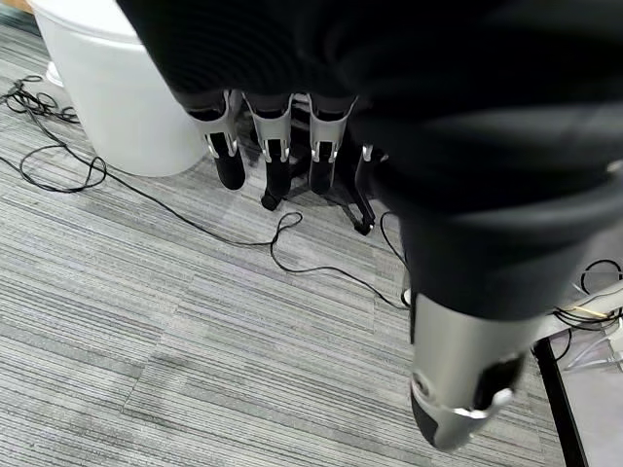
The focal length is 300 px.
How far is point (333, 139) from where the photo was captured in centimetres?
14.5

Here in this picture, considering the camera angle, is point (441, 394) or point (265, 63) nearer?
point (265, 63)

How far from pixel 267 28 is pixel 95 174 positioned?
3.125 feet

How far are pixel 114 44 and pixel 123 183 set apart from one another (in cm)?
36.2

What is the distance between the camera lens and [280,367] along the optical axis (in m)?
0.66

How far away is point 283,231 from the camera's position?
89.1 cm

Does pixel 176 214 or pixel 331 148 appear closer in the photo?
pixel 331 148

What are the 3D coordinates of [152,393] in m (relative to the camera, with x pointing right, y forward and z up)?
(-0.295, 0.552, -0.257)

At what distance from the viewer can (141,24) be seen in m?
0.07

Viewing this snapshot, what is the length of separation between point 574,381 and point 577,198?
1121mm

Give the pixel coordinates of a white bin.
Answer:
(108, 88)

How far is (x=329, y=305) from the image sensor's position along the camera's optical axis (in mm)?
792

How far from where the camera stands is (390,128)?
6.3 cm

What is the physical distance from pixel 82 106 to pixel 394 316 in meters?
0.94

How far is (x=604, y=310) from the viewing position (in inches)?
33.07

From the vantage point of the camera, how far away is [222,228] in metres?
0.83

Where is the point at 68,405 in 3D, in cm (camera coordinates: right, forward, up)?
(-41.2, 50.8, -25.7)
